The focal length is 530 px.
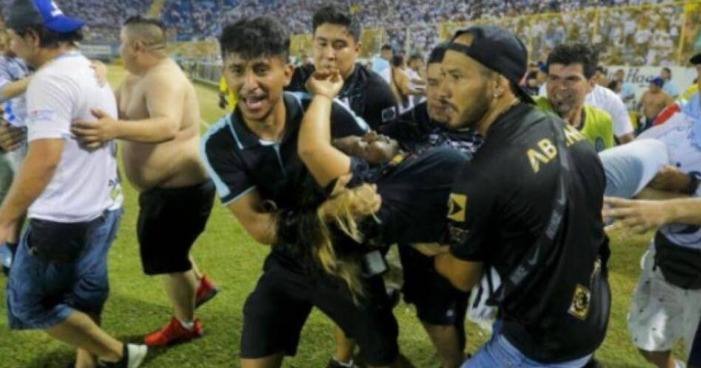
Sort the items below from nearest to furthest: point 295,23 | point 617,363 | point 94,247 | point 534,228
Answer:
point 534,228 < point 94,247 < point 617,363 < point 295,23

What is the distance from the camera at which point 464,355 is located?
10.9 ft

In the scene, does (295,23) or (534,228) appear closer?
(534,228)

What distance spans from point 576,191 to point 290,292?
1395 millimetres

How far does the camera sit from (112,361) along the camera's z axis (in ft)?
10.7

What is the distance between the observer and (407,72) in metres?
14.8

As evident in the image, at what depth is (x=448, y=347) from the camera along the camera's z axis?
3.09m

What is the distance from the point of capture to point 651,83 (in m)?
10.7

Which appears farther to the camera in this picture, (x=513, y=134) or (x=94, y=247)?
(x=94, y=247)

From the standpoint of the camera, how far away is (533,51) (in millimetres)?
14514

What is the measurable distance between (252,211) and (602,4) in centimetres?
2324

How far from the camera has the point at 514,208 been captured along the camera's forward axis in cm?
168

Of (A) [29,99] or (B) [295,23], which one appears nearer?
(A) [29,99]

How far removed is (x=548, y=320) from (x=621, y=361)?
2.55 meters

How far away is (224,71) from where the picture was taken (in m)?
2.50

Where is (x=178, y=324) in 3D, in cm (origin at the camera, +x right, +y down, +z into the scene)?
(-130, 106, 394)

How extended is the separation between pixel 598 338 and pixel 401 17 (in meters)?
39.8

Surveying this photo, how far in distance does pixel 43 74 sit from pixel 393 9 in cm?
4113

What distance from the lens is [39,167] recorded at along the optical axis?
2598 mm

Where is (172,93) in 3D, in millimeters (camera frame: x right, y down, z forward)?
(-1160, -587, 3455)

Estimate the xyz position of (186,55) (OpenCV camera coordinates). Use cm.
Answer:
(-1221, -954, 3978)

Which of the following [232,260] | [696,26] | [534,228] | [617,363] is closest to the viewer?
[534,228]

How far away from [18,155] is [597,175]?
5.16 meters
